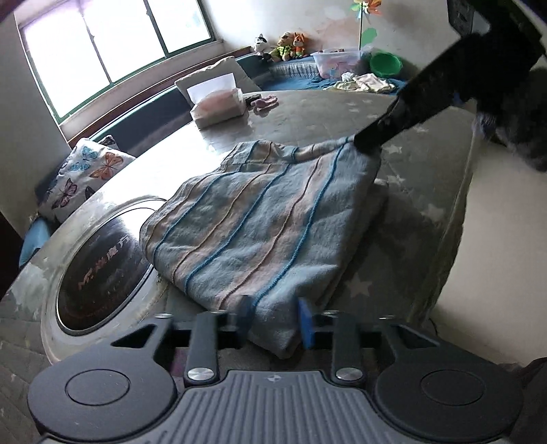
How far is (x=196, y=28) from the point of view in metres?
2.164

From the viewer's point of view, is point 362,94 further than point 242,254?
Yes

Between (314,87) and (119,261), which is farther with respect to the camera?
(314,87)

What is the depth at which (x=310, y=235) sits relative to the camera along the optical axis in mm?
204

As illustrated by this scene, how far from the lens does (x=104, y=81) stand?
5.887 feet

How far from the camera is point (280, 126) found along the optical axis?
1.492ft

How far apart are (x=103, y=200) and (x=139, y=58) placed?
263.3 cm

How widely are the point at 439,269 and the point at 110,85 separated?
3.006m

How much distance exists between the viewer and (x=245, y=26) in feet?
6.574

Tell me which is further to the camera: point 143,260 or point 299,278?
point 143,260

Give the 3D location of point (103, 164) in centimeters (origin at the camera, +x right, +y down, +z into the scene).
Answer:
(-109.1, -48.0, 128.9)

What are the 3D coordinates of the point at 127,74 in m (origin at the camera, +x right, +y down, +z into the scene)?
(-1.596, -1.780, 1.935)

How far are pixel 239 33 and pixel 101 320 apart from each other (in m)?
3.072

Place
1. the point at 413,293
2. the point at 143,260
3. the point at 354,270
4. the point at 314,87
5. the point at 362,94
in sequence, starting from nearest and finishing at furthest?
the point at 413,293 < the point at 354,270 < the point at 143,260 < the point at 362,94 < the point at 314,87

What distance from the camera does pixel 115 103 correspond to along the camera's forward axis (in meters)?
1.898

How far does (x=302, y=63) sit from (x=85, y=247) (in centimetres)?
218.6

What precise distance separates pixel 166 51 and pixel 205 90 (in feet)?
8.439

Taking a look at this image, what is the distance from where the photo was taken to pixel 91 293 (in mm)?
278

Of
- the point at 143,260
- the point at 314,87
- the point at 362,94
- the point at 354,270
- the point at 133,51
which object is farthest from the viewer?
the point at 133,51

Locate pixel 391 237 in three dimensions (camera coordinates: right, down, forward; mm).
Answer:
(105, -2, 212)

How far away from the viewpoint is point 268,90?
1990 mm

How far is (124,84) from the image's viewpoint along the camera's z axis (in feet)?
6.156

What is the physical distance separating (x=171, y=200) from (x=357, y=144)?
21.4 cm
